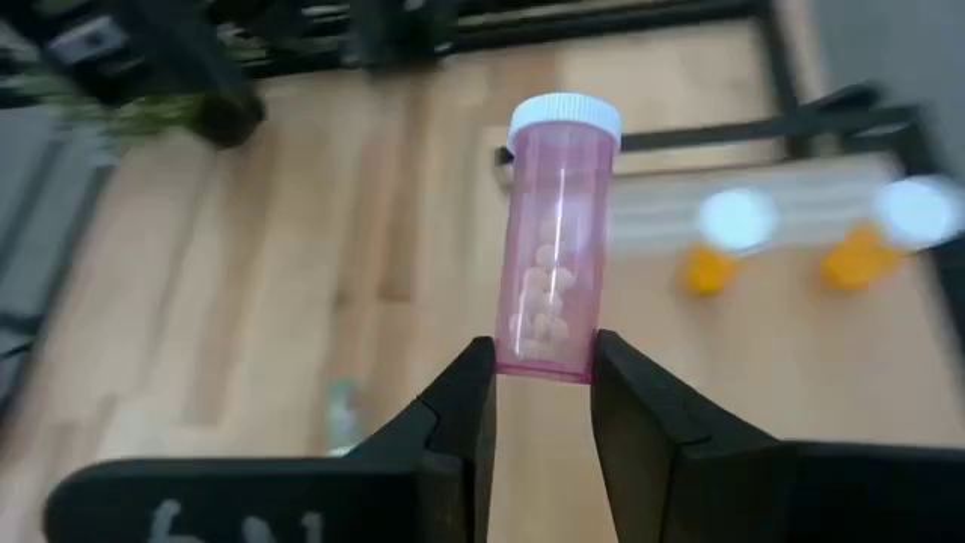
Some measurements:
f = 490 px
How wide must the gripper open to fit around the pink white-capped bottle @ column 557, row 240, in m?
0.023 m
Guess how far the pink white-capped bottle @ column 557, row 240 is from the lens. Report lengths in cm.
10.9 cm
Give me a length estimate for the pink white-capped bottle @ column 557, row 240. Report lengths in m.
0.063 m
